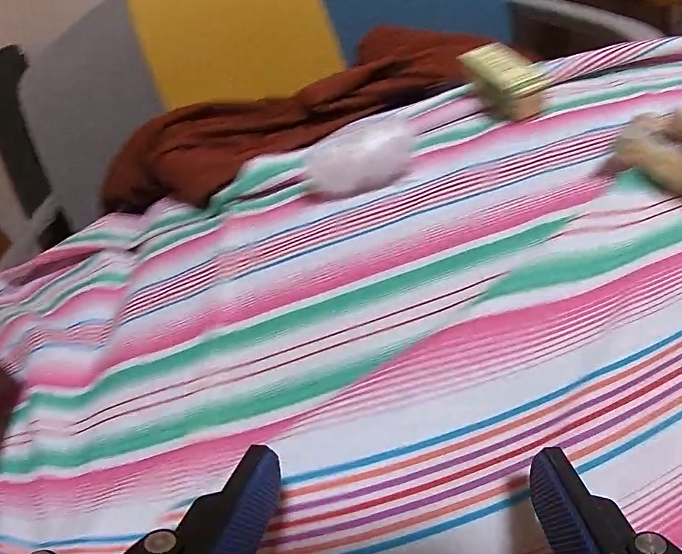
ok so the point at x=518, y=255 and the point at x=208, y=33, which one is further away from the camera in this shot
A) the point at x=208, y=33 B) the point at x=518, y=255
A
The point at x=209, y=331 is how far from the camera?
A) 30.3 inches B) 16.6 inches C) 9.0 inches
C
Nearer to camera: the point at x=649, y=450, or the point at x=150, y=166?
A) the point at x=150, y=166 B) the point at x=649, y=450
B
